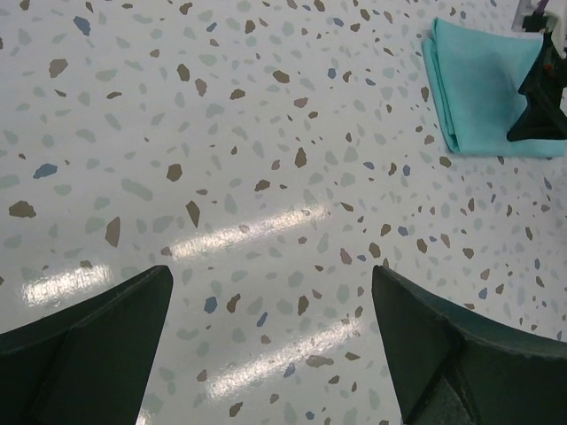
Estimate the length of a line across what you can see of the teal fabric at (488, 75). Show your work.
Real size: about 19.6 cm
Opposite edges: (479, 31), (506, 155)
Size in pixels = sqrt((506 - 479)^2 + (155 - 31)^2) = 127 px
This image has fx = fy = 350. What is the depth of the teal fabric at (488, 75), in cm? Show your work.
Depth = focal length * real size / size in pixels = 350 * 19.6 / 127 = 54.0 cm
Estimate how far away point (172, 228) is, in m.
0.333
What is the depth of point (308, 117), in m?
0.413
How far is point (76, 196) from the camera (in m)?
0.309
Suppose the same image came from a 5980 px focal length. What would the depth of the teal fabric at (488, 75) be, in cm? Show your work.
Depth = focal length * real size / size in pixels = 5980 * 19.6 / 127 = 922.9 cm
